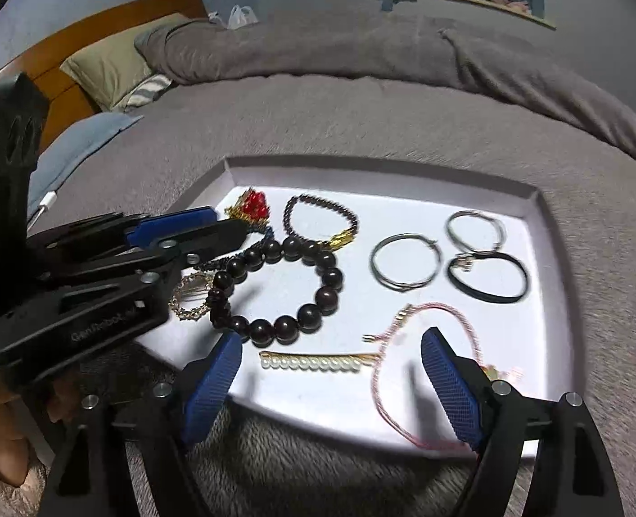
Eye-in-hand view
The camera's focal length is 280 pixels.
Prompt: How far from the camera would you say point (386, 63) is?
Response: It's 46.4cm away.

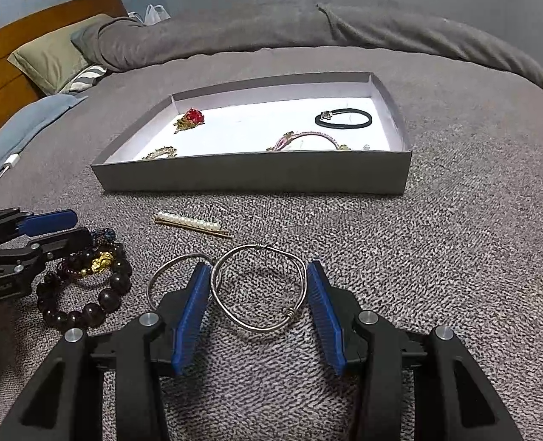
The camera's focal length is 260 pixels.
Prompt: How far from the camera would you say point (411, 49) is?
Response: It's 48.9cm away.

